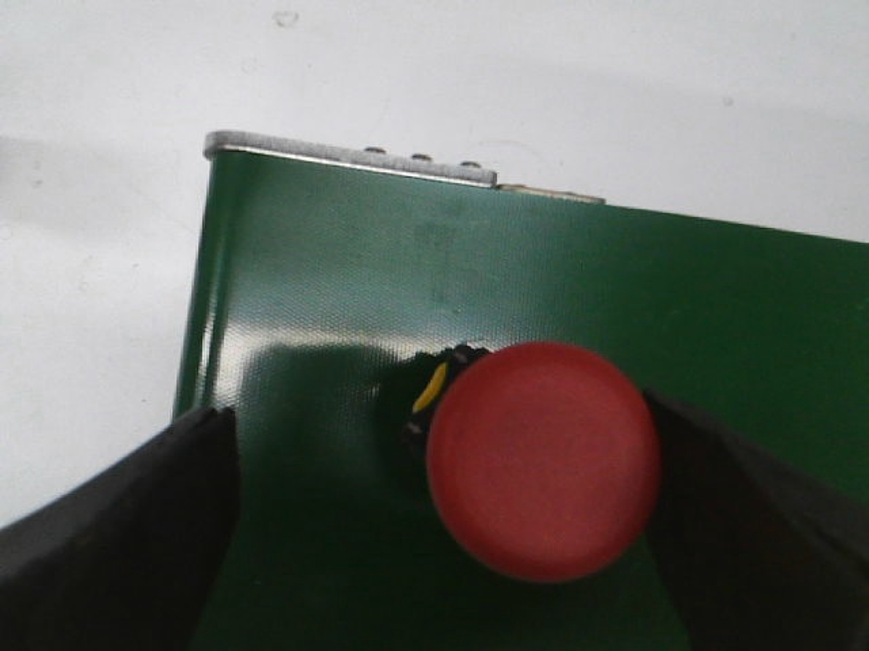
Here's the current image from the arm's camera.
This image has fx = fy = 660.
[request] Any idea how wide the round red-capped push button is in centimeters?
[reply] 3.8 centimeters.
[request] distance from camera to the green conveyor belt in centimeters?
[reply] 19.2 centimeters.
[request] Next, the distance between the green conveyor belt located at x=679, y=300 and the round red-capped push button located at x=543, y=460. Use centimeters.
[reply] 10.2 centimeters.
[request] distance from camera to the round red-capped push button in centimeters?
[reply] 10.9 centimeters.
